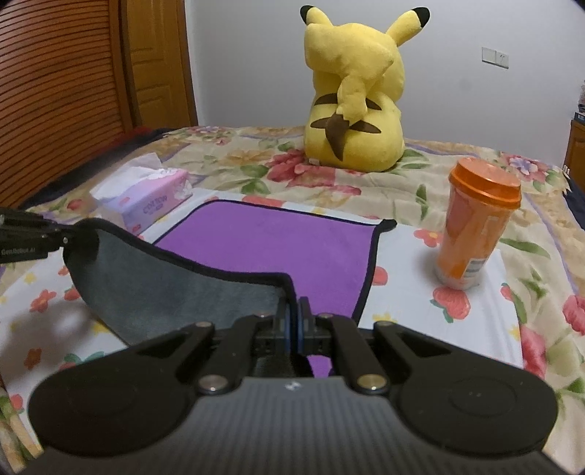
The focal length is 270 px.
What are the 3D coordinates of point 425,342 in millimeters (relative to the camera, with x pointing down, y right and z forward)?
(31, 40, 72)

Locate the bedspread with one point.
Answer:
(542, 259)

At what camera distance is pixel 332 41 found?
0.44 m

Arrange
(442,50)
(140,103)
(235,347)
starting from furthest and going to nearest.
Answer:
(140,103)
(442,50)
(235,347)

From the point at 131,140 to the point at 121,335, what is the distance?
84.3 cm

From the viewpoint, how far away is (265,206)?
16.76 inches

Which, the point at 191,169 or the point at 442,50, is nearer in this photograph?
the point at 191,169

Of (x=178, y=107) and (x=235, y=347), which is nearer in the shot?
(x=235, y=347)

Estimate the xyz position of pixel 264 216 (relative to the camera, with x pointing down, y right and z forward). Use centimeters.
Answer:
(-3.6, -4.5, 40.0)

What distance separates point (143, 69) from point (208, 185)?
4.536ft

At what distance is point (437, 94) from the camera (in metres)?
1.19

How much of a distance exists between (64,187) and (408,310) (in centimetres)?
83.1

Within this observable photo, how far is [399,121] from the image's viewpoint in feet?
1.90

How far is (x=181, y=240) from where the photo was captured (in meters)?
0.36

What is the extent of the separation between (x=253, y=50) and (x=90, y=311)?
5.680ft

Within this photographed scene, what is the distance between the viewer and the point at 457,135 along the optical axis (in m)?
1.27

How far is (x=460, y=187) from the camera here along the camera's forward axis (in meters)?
0.22

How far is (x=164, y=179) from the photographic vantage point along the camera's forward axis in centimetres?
41.6
